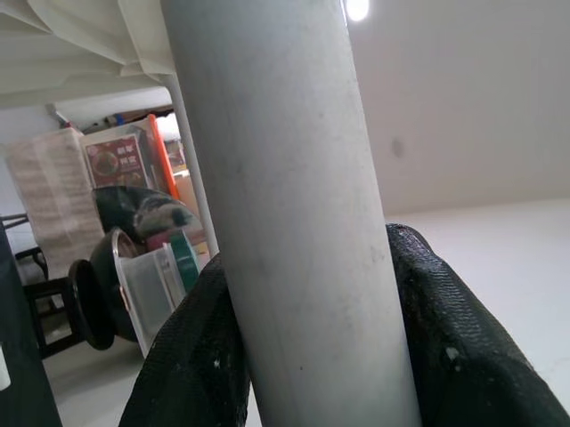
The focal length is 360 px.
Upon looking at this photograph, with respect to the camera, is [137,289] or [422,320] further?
[137,289]

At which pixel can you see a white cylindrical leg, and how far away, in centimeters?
(293, 205), 5.6 centimeters

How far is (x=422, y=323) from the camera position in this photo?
6.1 centimetres

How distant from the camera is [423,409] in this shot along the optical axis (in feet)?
0.199

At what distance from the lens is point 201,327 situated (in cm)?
6.1

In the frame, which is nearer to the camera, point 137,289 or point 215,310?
point 215,310

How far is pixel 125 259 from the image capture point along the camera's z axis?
3.142 feet

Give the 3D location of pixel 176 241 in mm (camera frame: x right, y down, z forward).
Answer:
(-293, 84, 970)

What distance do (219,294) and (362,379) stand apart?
2.8cm

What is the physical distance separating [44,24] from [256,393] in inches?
16.73

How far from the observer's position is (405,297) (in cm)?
6.7

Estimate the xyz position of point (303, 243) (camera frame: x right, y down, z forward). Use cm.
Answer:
(0.3, 0.5, 5.6)

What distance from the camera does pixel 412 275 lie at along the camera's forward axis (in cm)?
6.7

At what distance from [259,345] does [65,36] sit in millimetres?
432

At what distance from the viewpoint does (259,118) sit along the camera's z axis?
0.055 m

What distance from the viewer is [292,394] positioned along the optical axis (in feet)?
0.199

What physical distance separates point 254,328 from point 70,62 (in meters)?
0.511
